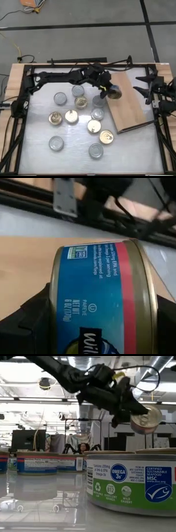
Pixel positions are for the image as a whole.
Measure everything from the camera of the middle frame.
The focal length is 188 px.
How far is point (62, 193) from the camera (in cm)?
43.7
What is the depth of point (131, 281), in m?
0.080
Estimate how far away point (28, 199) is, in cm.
39.3
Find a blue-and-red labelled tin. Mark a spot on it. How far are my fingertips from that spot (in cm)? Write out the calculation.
Where the fingertips would meet: pixel (92, 292), depth: about 11.0 cm
Blue-and-red labelled tin: pixel (103, 298), depth: about 7.9 cm
Ahead = object depth - fingertip depth = 7.9 - 11.0 = -3.1 cm
Right of the fingertips: about 0.2 cm
Down from the fingertips: about -0.3 cm
Total distance = sqrt(ahead^2 + right^2 + down^2) = sqrt((-3.1)^2 + 0.2^2 + (-0.3)^2) = 3.1 cm
